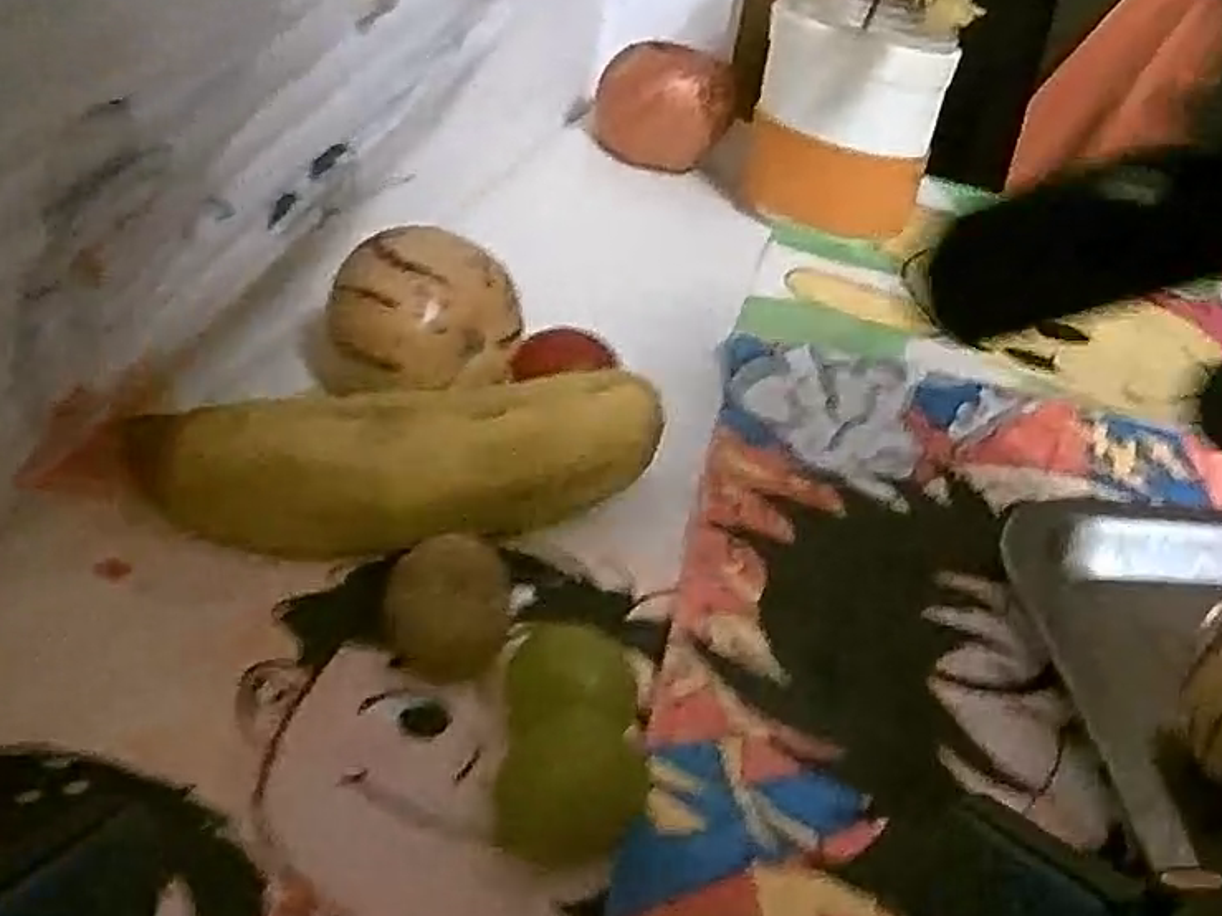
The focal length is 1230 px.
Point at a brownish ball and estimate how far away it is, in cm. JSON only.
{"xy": [447, 605], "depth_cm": 23.5}
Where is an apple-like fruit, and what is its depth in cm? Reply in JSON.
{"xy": [667, 104], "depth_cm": 52.0}
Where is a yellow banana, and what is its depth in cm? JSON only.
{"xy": [402, 465], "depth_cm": 26.4}
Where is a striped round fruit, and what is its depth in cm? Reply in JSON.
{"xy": [427, 333], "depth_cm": 30.1}
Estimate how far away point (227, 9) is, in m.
0.216
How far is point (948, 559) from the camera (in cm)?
31.1
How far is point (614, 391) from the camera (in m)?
0.301
